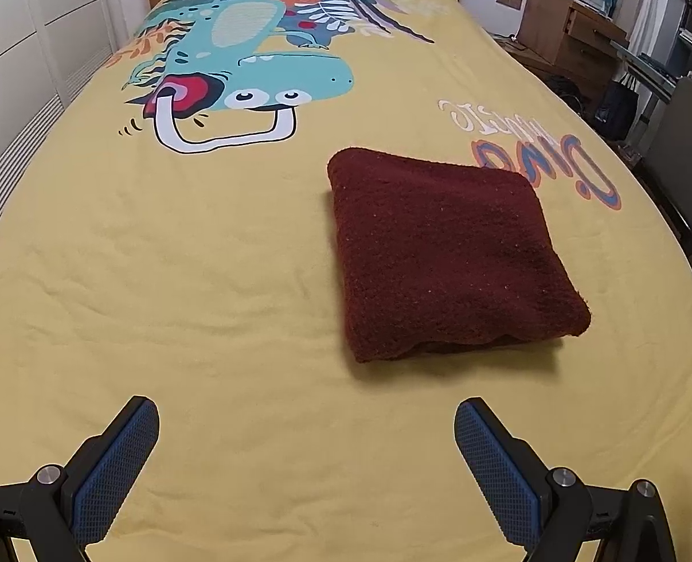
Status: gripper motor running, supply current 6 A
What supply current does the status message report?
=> 6 A
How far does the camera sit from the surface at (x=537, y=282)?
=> ~32 cm
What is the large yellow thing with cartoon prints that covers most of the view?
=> A bed cover
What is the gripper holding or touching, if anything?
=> The gripper isn't holding or touching anything.
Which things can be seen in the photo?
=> A folded dark red fabric item, a yellow bed cover with cartoon prints, two gripper fingers, and wooden furniture in the background.
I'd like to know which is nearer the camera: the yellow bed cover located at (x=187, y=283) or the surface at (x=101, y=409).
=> the surface at (x=101, y=409)
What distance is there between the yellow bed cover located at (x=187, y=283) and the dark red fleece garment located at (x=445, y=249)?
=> ~27 cm
